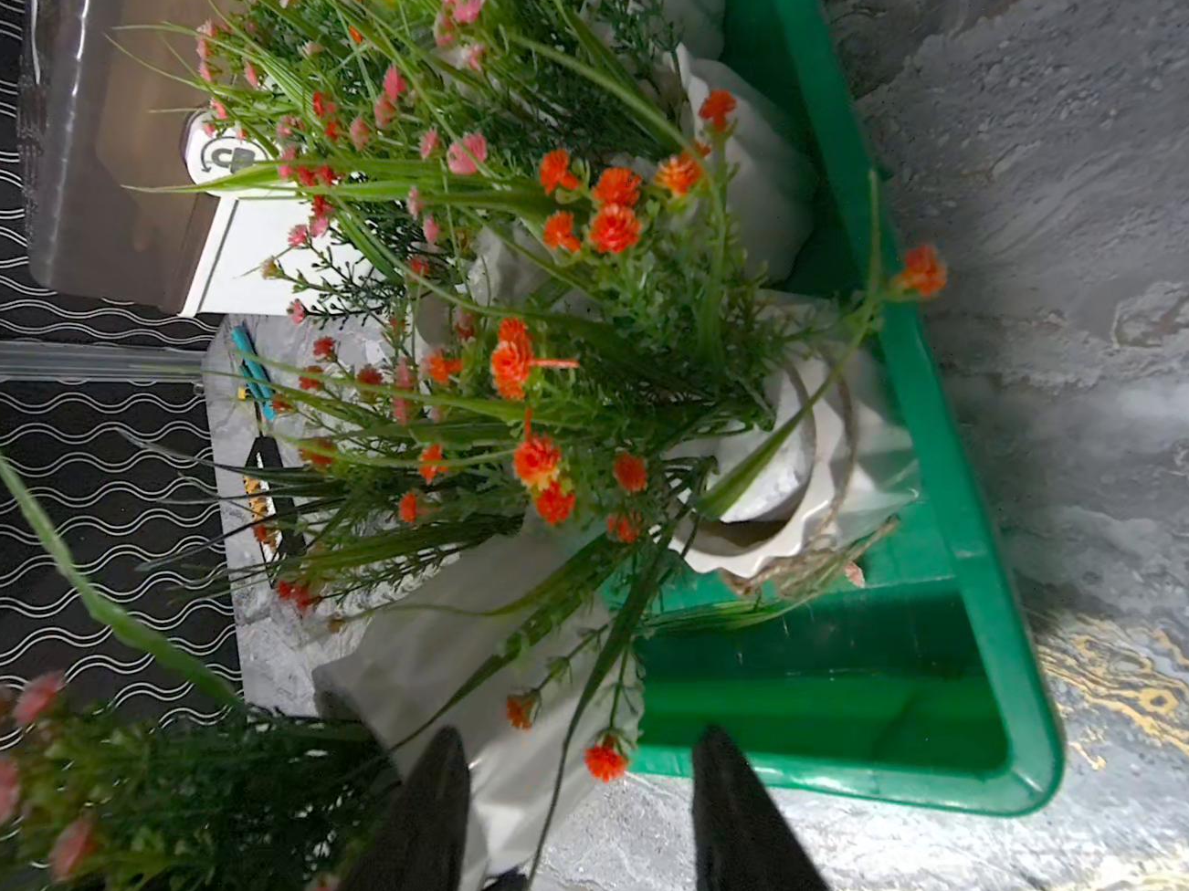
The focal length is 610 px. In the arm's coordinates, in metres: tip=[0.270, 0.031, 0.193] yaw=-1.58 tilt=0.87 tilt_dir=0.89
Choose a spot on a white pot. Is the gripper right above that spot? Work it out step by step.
White pot: at (837, 482)
Where the gripper would land: (926, 578)
Offset right in the image: about -0.003 m
Offset up in the image: about 0.036 m
Image right, in the arm's axes = (cos(yaw), sin(yaw)) = (cos(-1.58), sin(-1.58)) = (-0.009, -1.000)
Image up, in the arm's axes = (-sin(yaw), cos(yaw)) = (1.000, -0.009)
Move = offset right * image right + offset up * image up = -0.003 * (-0.009, -1.000) + 0.036 * (1.000, -0.009) = (0.036, 0.003) m
Goal = tip + move = (0.270, 0.031) + (0.036, 0.003) = (0.306, 0.034) m
Distance to move = sqrt(0.036^2 + 0.003^2) = 0.036 m
Lined up (within 0.02 m)? 0.036 >= 0.02, so no
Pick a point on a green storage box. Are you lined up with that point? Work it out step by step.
Green storage box: at (879, 695)
Where the gripper would land: (926, 578)
Offset right in the image: about -0.013 m
Offset up in the image: about -0.040 m
Image right, in the arm's axes = (cos(yaw), sin(yaw)) = (cos(-1.58), sin(-1.58)) = (-0.009, -1.000)
Image up, in the arm's axes = (-sin(yaw), cos(yaw)) = (1.000, -0.009)
Move = offset right * image right + offset up * image up = -0.013 * (-0.009, -1.000) + (-0.040) * (1.000, -0.009) = (-0.040, 0.013) m
Goal = tip + move = (0.270, 0.031) + (-0.040, 0.013) = (0.230, 0.044) m
Distance to move = sqrt((-0.040)^2 + 0.013^2) = 0.042 m
Lined up (within 0.02 m)? 0.042 >= 0.02, so no
